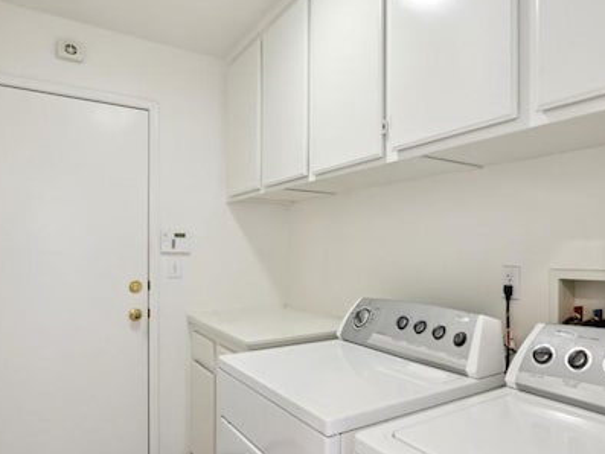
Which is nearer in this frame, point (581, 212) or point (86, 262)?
point (581, 212)

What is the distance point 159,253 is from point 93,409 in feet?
2.82

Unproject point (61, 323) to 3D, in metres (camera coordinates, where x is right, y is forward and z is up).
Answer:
(-1.18, 2.33, -0.49)

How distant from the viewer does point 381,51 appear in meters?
1.44

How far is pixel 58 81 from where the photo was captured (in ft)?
7.83

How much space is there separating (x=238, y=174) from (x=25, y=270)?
1.13 meters

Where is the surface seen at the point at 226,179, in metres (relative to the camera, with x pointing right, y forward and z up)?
(-0.45, 2.75, 0.29)

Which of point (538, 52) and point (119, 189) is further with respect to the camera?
point (119, 189)

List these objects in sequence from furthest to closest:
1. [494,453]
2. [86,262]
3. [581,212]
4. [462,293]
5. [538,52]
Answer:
1. [86,262]
2. [462,293]
3. [581,212]
4. [538,52]
5. [494,453]

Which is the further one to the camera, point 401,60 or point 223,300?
point 223,300

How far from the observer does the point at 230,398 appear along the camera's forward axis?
1430 mm

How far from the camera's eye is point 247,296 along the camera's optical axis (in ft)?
9.04

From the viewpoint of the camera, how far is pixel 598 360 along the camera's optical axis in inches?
37.6

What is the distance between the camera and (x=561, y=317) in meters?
1.23

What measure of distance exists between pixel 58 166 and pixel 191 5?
3.39 ft

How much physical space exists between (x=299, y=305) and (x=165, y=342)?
2.59 ft

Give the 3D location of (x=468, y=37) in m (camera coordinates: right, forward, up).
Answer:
(0.44, 1.13, 0.50)

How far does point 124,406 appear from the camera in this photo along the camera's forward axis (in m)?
2.42

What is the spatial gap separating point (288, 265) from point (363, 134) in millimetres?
1531

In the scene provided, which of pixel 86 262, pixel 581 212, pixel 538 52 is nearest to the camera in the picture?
pixel 538 52

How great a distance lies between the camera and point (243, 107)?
2.49 m

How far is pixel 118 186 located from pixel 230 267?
757 mm

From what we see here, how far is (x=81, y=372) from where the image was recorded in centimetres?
235
